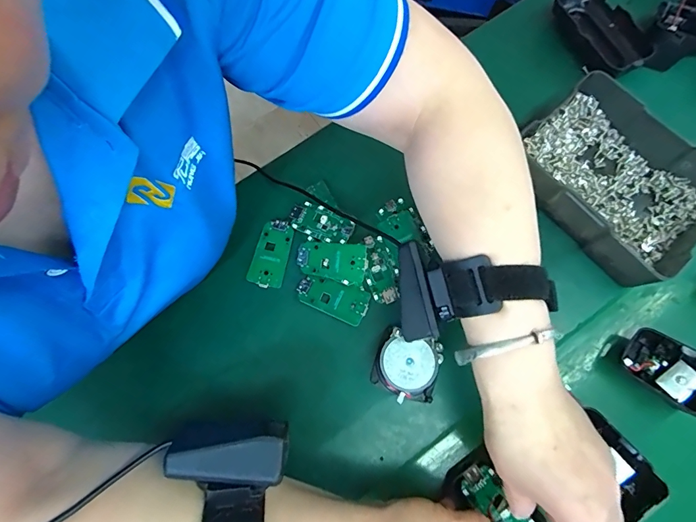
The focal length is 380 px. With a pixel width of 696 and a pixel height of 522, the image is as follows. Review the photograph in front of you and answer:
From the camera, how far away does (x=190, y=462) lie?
0.23 meters

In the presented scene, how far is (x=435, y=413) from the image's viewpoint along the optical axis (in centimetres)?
31.6

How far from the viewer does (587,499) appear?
0.21 metres

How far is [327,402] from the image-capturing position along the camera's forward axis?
12.38 inches

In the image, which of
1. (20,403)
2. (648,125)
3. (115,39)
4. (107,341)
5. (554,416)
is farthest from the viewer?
(648,125)

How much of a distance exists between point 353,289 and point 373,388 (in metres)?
0.09

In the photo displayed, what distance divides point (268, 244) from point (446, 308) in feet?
0.59

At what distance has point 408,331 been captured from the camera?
0.27 metres

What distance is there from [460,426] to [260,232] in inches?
9.59

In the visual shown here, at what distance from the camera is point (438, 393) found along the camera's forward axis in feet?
1.04

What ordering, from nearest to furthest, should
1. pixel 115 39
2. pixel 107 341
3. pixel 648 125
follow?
pixel 115 39 < pixel 107 341 < pixel 648 125

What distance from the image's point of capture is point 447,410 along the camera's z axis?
1.039 ft

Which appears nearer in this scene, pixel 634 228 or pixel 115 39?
pixel 115 39

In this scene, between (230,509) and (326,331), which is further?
(326,331)

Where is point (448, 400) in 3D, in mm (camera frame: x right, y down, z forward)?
(82, 114, 317)

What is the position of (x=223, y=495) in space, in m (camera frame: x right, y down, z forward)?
(-0.075, 0.142, 0.235)

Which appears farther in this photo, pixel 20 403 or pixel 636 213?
pixel 636 213

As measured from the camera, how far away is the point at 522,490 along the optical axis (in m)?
0.24

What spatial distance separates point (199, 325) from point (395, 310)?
0.591 ft

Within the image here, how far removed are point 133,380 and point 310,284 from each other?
16.6cm

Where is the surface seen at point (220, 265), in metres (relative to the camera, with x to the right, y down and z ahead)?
(-0.121, 0.005, 0.364)

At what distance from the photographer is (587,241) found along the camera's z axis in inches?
12.91

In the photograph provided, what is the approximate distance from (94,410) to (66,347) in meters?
0.08
